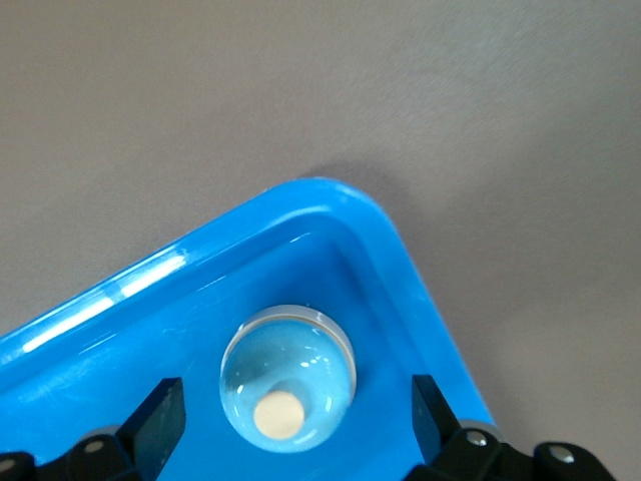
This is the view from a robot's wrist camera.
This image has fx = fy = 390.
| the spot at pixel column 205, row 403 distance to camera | 201 millimetres |
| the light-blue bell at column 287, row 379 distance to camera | 157 millimetres |
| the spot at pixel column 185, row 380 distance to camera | 199 millimetres |
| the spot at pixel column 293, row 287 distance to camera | 189 millimetres |
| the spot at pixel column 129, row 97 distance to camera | 181 millimetres |
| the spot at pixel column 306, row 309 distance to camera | 188 millimetres |
